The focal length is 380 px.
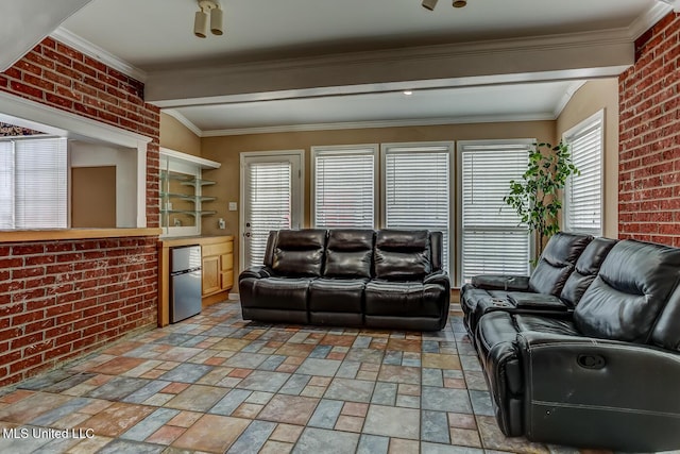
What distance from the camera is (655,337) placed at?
1.79 m

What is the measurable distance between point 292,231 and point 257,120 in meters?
1.61

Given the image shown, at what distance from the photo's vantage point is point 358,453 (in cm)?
182

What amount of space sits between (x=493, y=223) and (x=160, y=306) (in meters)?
3.97

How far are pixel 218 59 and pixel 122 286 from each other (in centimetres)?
226

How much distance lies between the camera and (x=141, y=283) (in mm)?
3760

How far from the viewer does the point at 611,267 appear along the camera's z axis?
7.44ft

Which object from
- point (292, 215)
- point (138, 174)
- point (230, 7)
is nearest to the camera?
point (230, 7)

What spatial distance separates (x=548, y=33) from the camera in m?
2.88

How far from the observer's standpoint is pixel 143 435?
197 centimetres

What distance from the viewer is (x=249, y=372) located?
2.79m

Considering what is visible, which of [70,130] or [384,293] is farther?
[384,293]

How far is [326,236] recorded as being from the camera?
4.69m

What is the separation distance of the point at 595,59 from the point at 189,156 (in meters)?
4.33

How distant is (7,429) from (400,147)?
4.41 m

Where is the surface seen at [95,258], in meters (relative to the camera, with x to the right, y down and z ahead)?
(-2.08, 0.27, 3.21)

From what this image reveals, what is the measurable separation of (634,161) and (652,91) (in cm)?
49

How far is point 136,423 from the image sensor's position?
6.84 ft

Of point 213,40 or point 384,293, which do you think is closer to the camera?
point 213,40

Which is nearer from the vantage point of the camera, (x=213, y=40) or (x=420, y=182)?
(x=213, y=40)

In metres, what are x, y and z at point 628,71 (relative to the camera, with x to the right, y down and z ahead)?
(2.20, -1.18, 2.89)

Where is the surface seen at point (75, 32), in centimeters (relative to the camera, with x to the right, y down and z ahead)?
(-201, -148, 288)

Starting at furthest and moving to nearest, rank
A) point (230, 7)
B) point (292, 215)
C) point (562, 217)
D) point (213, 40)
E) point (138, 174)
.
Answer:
point (292, 215) > point (562, 217) > point (138, 174) > point (213, 40) > point (230, 7)
